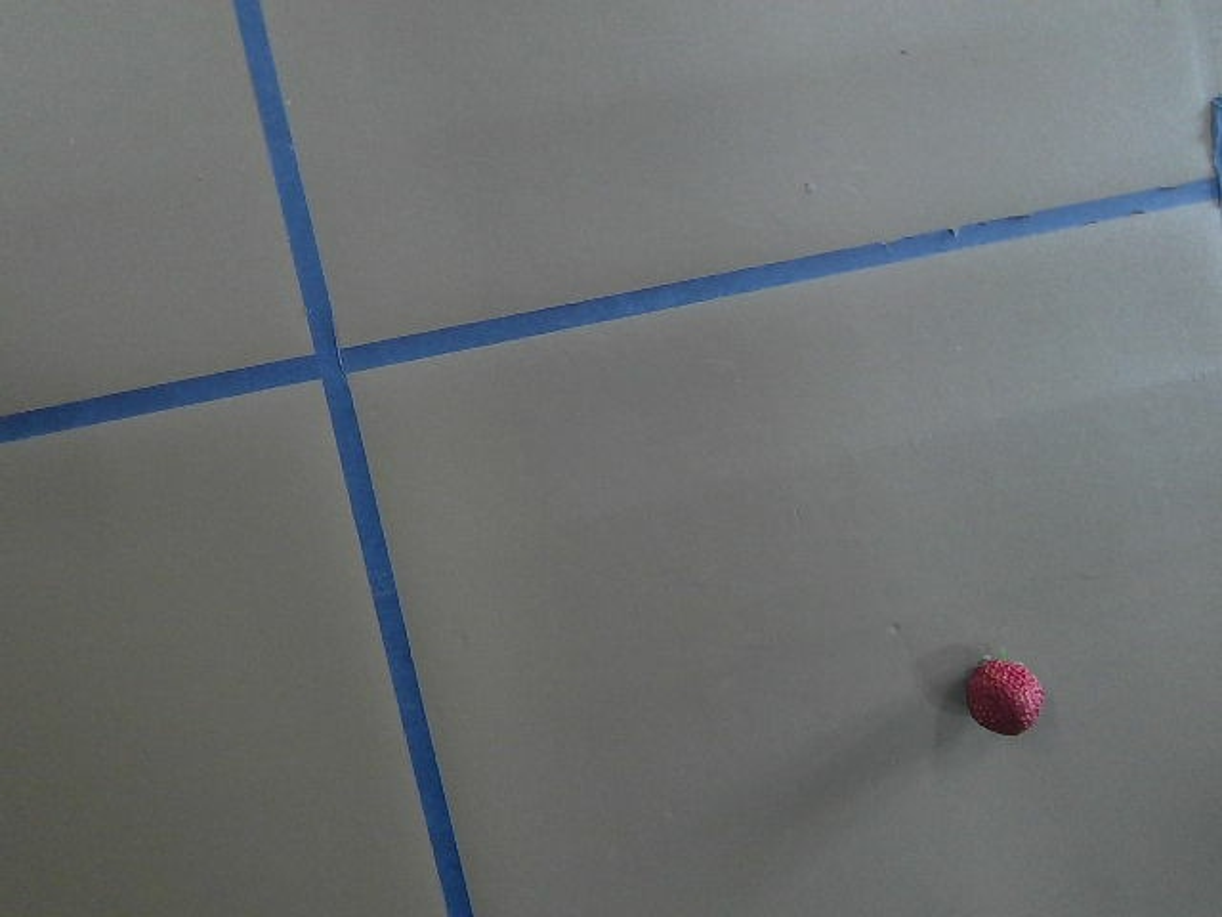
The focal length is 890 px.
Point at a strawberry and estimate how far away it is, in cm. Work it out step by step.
Pixel: (1003, 688)
Edges: (994, 730), (1014, 662)
Size in the image = √((1014 - 994)² + (730 - 662)²) = 71 px
Actual size ≈ 2.9 cm
Depth = focal length · actual size / size in the image = 890 · 2.9 / 71 = 36.4 cm
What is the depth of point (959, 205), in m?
0.380
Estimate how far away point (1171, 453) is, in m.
0.398
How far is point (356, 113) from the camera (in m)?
0.345
